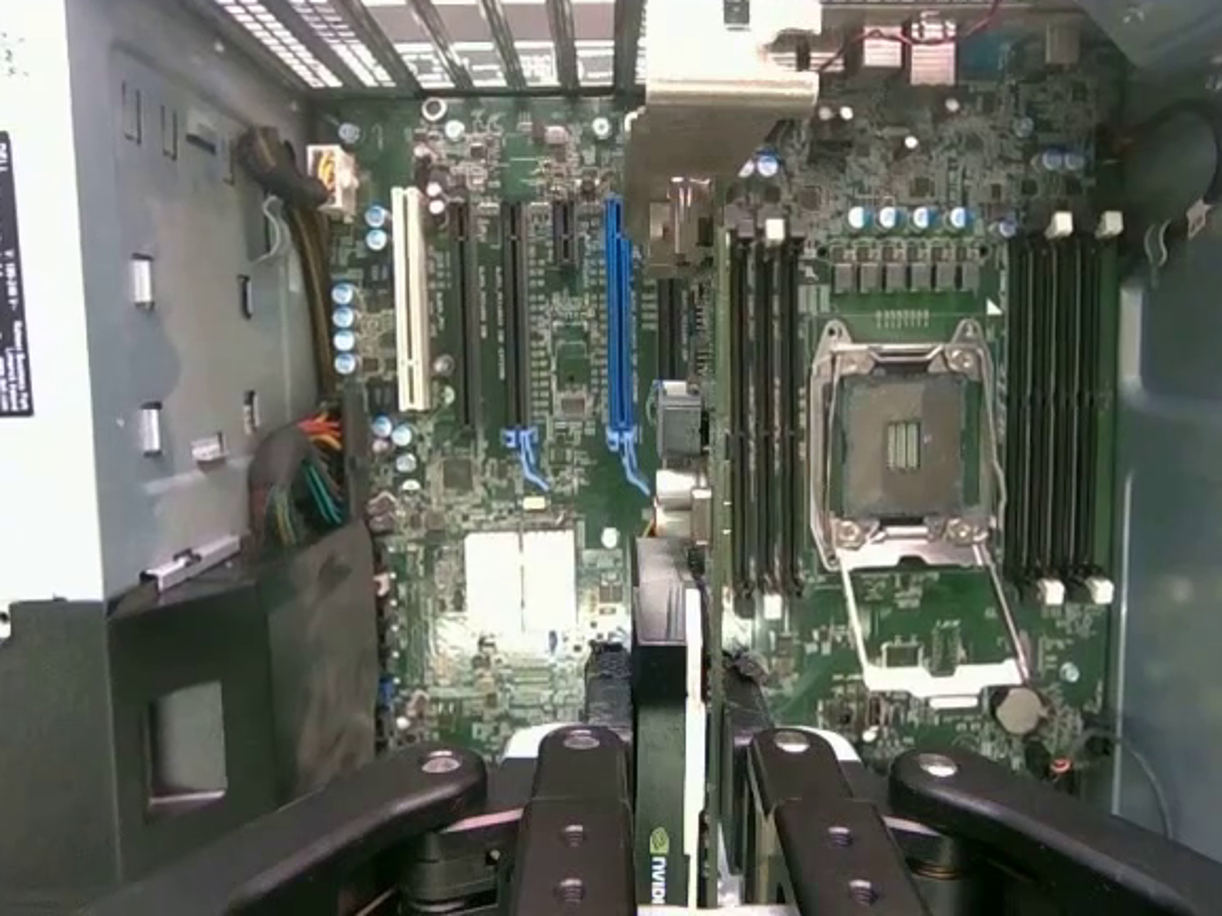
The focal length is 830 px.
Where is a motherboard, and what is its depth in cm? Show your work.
Location: (883, 345)
Edges: (347, 391), (1111, 402)
Apparent span = √((1111 - 347)² + (402 - 391)²) = 764 px
True span ≈ 31.3 cm
Distance from the camera = focal length × true span / apparent span = 830 × 31.3 / 764 = 34.0 cm
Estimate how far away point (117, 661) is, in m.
0.20
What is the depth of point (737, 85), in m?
0.11
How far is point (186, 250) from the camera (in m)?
0.24
